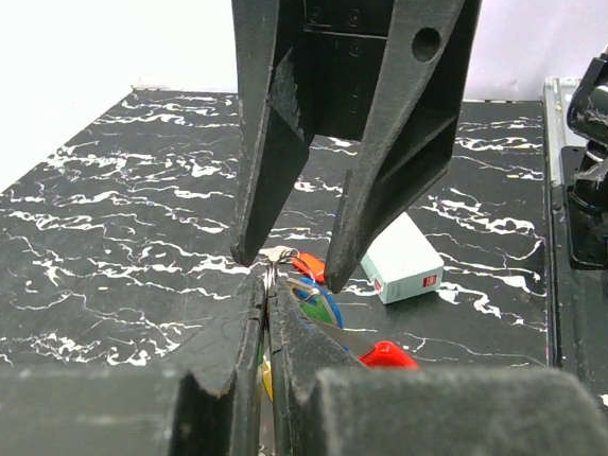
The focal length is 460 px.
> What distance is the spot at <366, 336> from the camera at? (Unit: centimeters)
39.1 centimeters
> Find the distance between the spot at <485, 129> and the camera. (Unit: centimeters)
62.1 centimeters
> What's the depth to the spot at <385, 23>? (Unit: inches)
6.3 inches
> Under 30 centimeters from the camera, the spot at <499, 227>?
No
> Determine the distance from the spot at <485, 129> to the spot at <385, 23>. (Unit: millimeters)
509 millimeters
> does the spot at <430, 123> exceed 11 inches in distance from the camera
No
